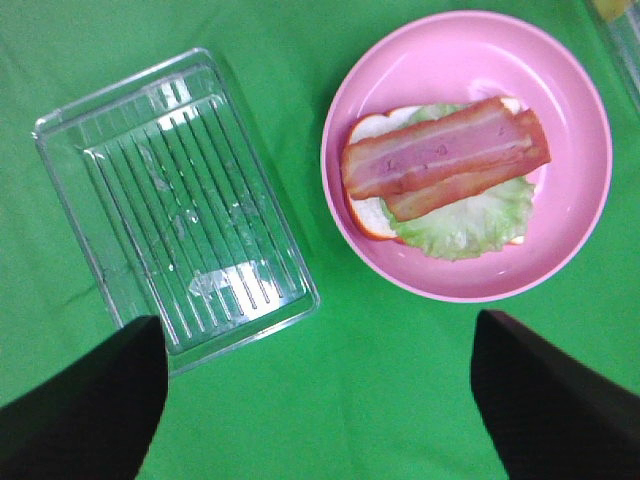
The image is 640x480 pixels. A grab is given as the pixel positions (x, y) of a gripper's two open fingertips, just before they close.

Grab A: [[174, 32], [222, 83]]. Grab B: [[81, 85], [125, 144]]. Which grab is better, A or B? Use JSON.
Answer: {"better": "B", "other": "off_balance"}

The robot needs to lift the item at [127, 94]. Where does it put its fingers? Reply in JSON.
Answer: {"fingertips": [[107, 160], [111, 63]]}

